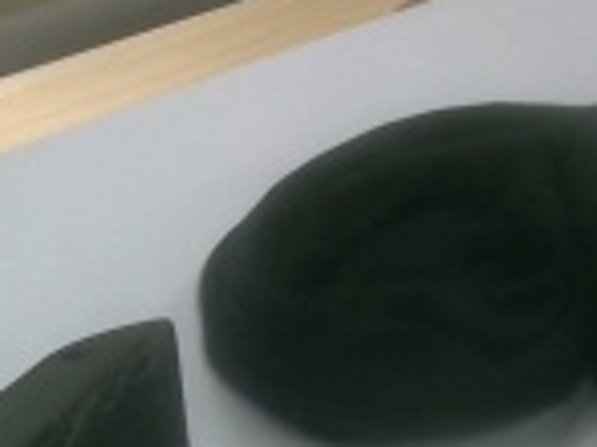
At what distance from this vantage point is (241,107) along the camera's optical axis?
1.286 ft

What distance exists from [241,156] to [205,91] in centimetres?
5.7

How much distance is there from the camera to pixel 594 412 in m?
0.239

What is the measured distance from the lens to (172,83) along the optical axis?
453 mm

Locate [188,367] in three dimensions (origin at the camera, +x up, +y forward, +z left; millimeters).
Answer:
(-44, 275, 31)

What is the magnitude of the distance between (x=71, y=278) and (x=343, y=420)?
4.57 inches

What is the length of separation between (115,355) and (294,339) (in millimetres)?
160

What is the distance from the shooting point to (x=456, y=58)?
41.1cm

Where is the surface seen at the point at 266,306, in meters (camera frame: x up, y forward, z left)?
(-0.024, 0.257, 0.008)

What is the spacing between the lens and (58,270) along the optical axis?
1.047 ft

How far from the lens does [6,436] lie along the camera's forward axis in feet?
0.255

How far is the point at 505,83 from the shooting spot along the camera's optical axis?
1.280ft

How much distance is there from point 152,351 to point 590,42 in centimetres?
36.9

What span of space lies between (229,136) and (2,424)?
11.81 inches

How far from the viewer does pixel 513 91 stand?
1.257 feet

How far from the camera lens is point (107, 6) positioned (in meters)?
1.537

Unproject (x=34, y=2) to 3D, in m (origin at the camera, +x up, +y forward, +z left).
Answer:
(0.332, 1.488, 0.386)
